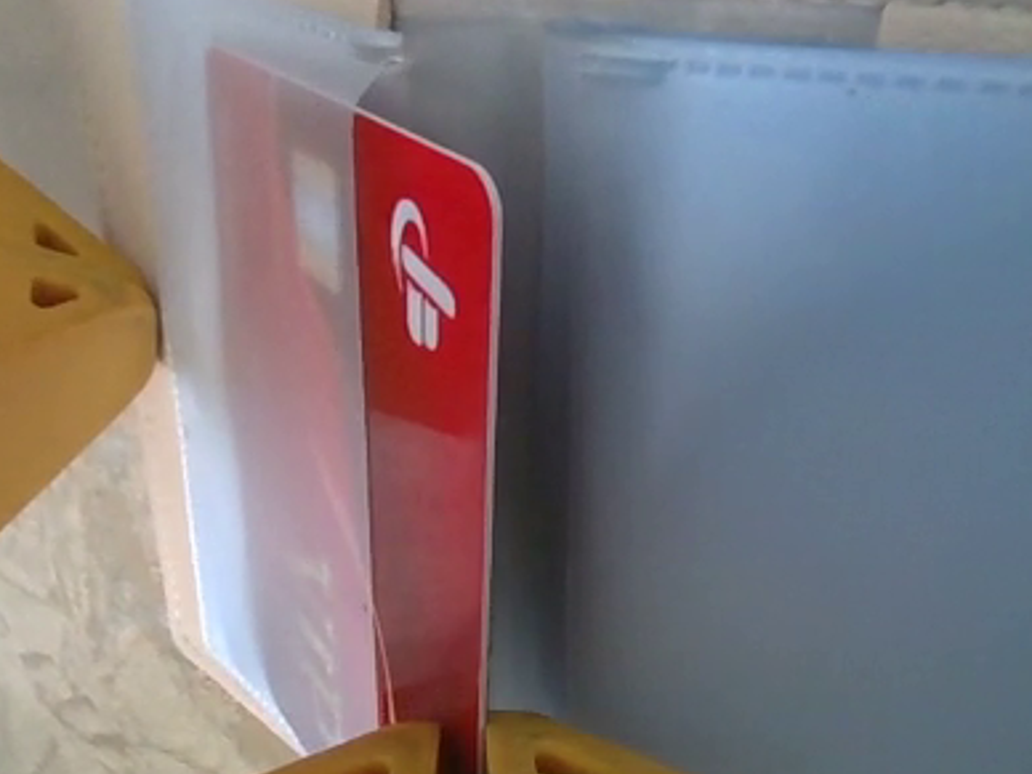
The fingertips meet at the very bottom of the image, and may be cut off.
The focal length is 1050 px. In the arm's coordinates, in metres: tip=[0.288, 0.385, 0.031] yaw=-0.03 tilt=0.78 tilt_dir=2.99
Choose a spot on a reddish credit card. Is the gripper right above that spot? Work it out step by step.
Reddish credit card: at (426, 206)
Spot straight below the gripper: (593, 674)
Gap right in the picture ≈ 0.000 m
Gap up in the picture ≈ 0.052 m
Picture right, in the arm's axes = (cos(yaw), sin(yaw)) = (cos(-0.03), sin(-0.03)) = (1.000, -0.030)
Picture up, in the arm's axes = (-sin(yaw), cos(yaw)) = (0.030, 1.000)
Move = gap right × picture right + gap up × picture up = 0.000 × (1.000, -0.030) + 0.052 × (0.030, 1.000) = (0.002, 0.052) m
Target = tip + move = (0.288, 0.385) + (0.002, 0.052) = (0.290, 0.437) m
Length of the move = √(0.002² + 0.052²) = 0.052 m
Lined up (within 0.02 m)? 0.052 ≥ 0.02, so no
